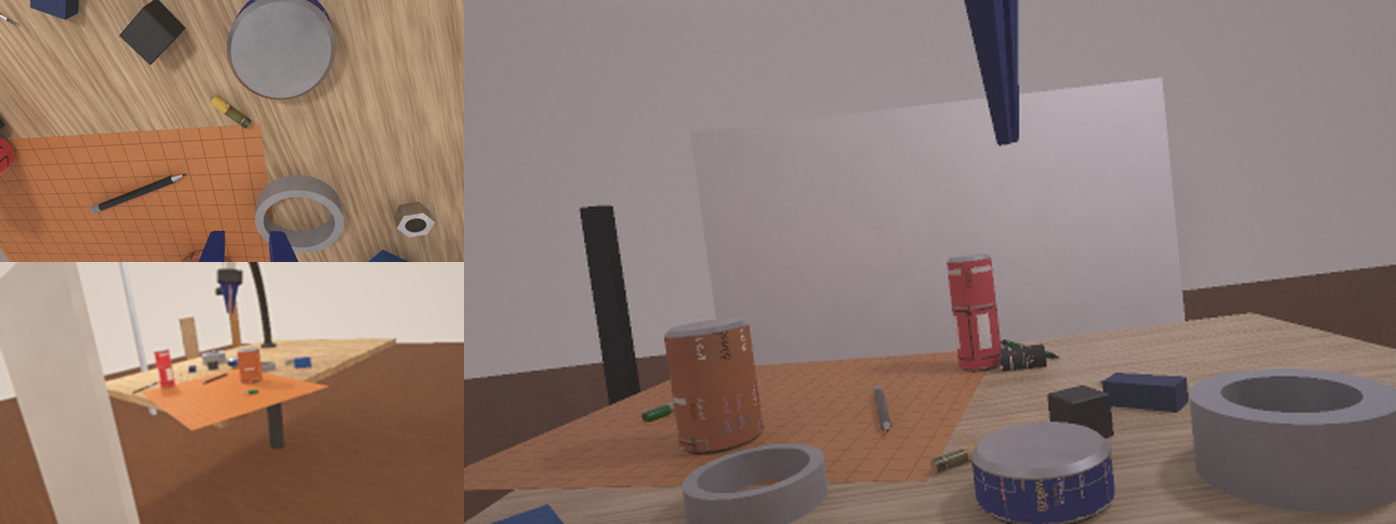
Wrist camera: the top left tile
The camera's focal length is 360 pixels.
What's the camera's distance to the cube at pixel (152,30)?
I'd say 28.3 cm.
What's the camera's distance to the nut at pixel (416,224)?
I'd say 38.3 cm.
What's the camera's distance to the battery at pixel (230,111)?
I'd say 33.9 cm.
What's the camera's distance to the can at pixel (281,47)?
I'd say 27.3 cm.
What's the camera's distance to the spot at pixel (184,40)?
I'd say 31.9 cm.
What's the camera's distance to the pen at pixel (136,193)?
I'd say 41.8 cm.
